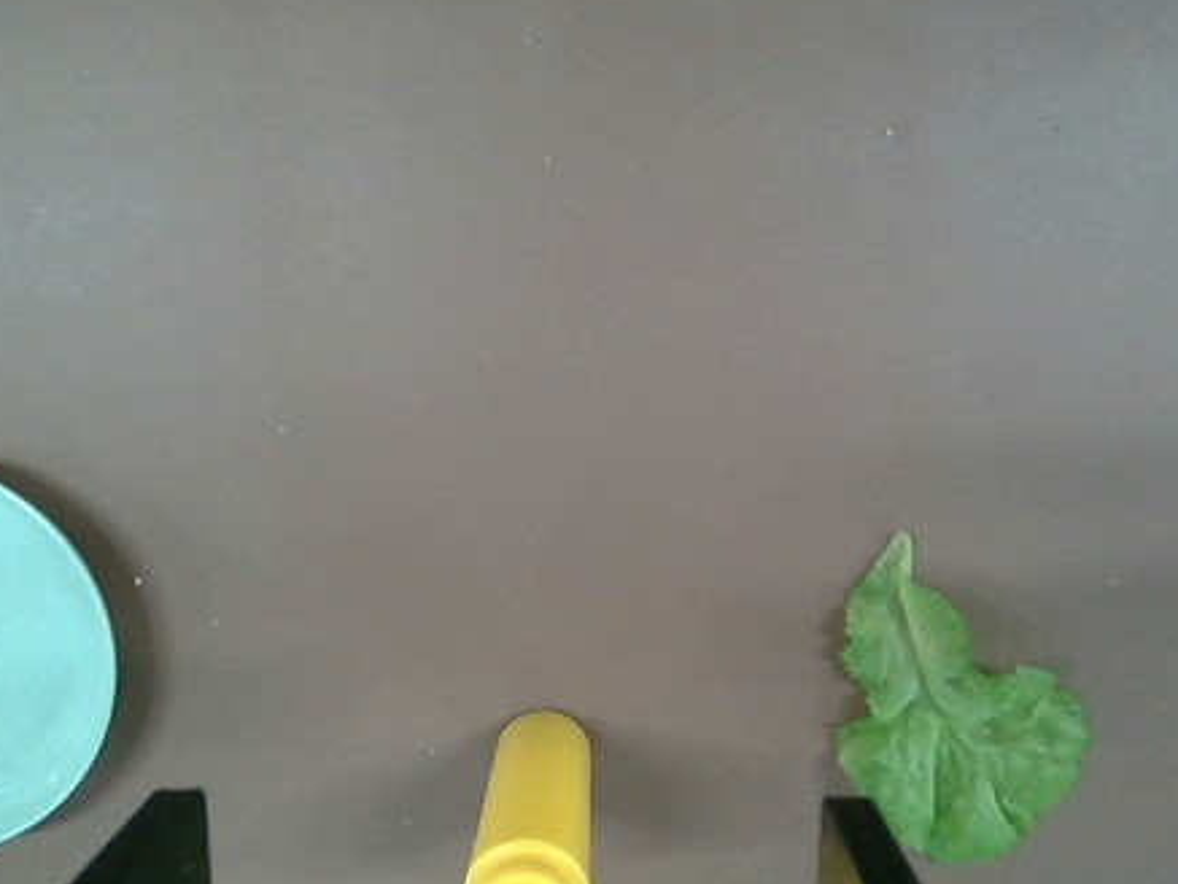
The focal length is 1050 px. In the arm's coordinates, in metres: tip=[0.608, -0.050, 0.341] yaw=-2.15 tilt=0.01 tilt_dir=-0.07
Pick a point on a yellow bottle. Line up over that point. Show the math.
Yellow bottle: at (527, 879)
Spot straight below the gripper: (567, 491)
Offset right in the image ≈ -0.014 m
Offset up in the image ≈ -0.120 m
Image right, in the arm's axes = (cos(yaw), sin(yaw)) = (cos(-2.15), sin(-2.15)) = (-0.547, -0.837)
Image up, in the arm's axes = (-sin(yaw), cos(yaw)) = (0.837, -0.547)
Move = offset right · image right + offset up · image up = -0.014 · (-0.547, -0.837) + (-0.120) · (0.837, -0.547) = (-0.093, 0.077) m
Target = tip + move = (0.608, -0.050) + (-0.093, 0.077) = (0.515, 0.027) m
Length of the move = √((-0.093)² + 0.077²) = 0.121 m
Lined up before moving (within 0.02 m)? 0.121 ≥ 0.02, so no
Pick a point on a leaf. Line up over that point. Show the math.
Leaf: at (966, 753)
Spot straight below the gripper: (567, 491)
Offset right in the image ≈ 0.195 m
Offset up in the image ≈ -0.133 m
Image right, in the arm's axes = (cos(yaw), sin(yaw)) = (cos(-2.15), sin(-2.15)) = (-0.547, -0.837)
Image up, in the arm's axes = (-sin(yaw), cos(yaw)) = (0.837, -0.547)
Move = offset right · image right + offset up · image up = 0.195 · (-0.547, -0.837) + (-0.133) · (0.837, -0.547) = (-0.218, -0.090) m
Target = tip + move = (0.608, -0.050) + (-0.218, -0.090) = (0.390, -0.140) m
Length of the move = √((-0.218)² + (-0.090)²) = 0.236 m
Lined up before moving (within 0.02 m)? 0.236 ≥ 0.02, so no
